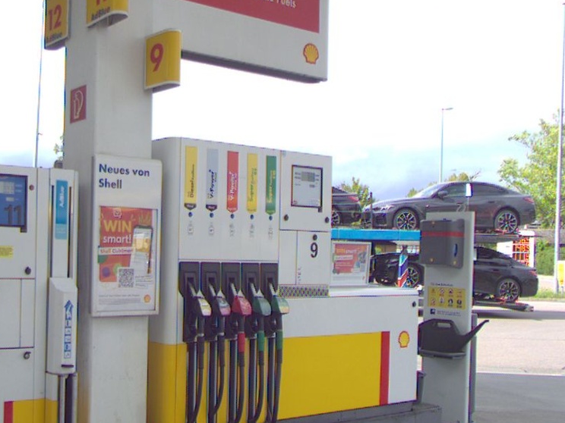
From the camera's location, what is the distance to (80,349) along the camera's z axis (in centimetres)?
404

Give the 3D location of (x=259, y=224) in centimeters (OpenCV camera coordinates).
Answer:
(-16, 8, 488)

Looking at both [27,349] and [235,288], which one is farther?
[235,288]

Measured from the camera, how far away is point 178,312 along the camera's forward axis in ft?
14.4

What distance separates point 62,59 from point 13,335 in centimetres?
160

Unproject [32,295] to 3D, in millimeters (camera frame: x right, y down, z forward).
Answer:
(-1323, 425, 3802)

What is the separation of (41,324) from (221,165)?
151 centimetres

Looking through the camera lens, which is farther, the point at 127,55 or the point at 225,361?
the point at 225,361

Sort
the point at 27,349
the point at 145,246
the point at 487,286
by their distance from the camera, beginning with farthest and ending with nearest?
the point at 487,286 > the point at 145,246 > the point at 27,349

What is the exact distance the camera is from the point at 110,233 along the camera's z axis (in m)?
4.13

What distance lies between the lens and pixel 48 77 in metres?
3.91

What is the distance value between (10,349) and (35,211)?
0.72 m

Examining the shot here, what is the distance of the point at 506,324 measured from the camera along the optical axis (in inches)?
737

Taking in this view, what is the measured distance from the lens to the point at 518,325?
18694mm

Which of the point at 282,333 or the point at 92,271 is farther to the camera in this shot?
the point at 282,333

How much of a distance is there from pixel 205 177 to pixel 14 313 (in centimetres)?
144

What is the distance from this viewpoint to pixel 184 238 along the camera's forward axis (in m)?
4.48

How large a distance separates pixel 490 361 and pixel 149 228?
350 inches

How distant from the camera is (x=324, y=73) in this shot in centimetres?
551

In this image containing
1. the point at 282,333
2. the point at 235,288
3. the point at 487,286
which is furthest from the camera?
the point at 487,286

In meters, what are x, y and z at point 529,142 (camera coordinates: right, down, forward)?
(22.48, -6.03, 76.90)

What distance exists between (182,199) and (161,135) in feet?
1.28

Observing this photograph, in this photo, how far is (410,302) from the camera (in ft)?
19.9
